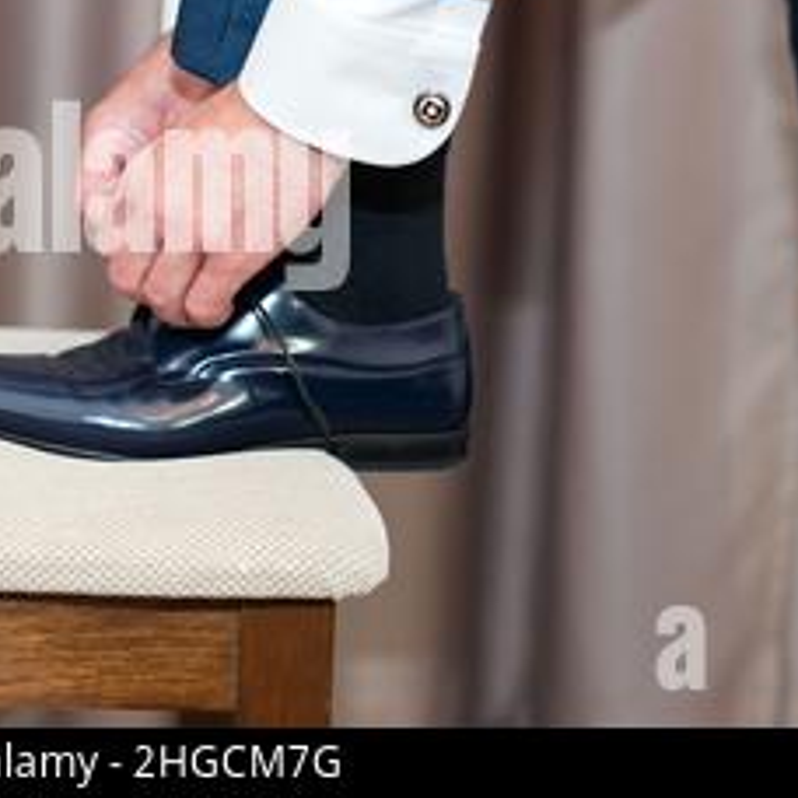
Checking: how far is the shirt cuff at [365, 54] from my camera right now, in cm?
Somewhere near 158.7cm.
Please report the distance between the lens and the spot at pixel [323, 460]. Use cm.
It's roughly 169.8cm from the lens.
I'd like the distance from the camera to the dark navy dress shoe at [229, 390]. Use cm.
Roughly 168.4cm.
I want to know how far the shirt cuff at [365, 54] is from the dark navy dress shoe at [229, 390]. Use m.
~0.207m
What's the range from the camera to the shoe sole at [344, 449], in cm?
That's 172.7cm.
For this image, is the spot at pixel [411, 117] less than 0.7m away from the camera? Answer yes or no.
No
